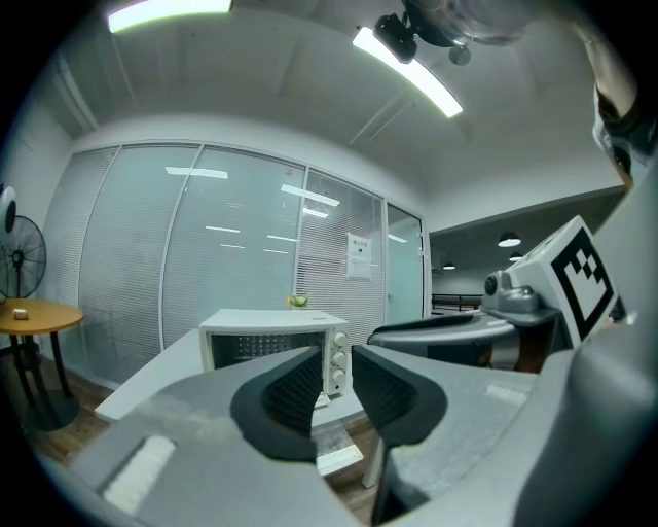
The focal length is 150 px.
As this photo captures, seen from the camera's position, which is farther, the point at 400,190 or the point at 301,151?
the point at 400,190

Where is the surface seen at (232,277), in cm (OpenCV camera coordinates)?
(-79.5, 8.8, 111.5)

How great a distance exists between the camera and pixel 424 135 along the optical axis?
1848 mm

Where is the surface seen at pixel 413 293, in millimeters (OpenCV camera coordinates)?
(1192, 405, 2118)

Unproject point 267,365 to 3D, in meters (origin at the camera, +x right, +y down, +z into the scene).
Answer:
(-0.036, 0.056, 0.074)

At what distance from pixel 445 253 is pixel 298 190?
489.3 cm

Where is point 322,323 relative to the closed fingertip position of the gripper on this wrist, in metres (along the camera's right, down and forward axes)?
(-0.038, 0.116, 0.333)

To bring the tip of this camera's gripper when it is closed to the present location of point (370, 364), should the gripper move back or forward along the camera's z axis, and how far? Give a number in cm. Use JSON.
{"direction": "back", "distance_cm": 1.9}

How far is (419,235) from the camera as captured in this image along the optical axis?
2.330 m

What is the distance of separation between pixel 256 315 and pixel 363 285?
1.323m

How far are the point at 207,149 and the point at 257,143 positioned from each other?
1.696ft

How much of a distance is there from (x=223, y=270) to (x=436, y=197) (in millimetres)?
3128

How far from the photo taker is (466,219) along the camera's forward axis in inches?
69.96

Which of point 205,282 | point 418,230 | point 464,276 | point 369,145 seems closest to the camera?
point 205,282

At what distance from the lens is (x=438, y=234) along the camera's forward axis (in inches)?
89.73

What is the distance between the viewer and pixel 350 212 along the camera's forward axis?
1.687 meters

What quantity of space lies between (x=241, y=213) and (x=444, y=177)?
3024mm

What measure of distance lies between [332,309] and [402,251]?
4.353ft

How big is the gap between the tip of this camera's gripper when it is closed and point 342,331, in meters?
0.384

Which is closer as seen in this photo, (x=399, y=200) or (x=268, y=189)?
(x=268, y=189)

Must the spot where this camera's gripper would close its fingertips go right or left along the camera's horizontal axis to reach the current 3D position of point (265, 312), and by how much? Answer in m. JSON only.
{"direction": "left", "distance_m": 0.259}

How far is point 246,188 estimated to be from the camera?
3.992 ft

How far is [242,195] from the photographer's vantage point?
3.928 ft

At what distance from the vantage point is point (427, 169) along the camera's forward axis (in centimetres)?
239.9

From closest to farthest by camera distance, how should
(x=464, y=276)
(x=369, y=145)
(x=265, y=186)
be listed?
(x=265, y=186) → (x=369, y=145) → (x=464, y=276)

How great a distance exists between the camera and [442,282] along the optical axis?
14.952ft
